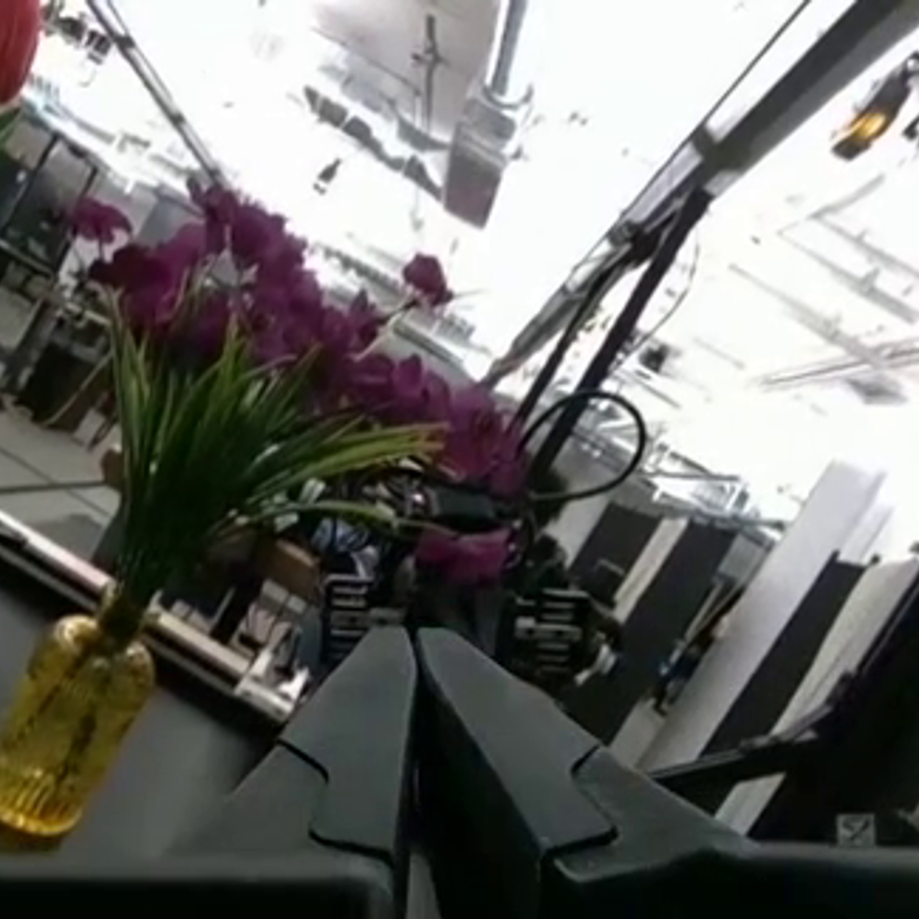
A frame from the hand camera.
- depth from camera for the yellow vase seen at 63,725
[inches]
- about 17.6 inches
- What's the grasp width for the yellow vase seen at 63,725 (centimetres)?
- about 5.9 centimetres
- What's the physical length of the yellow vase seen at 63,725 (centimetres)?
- about 10.7 centimetres
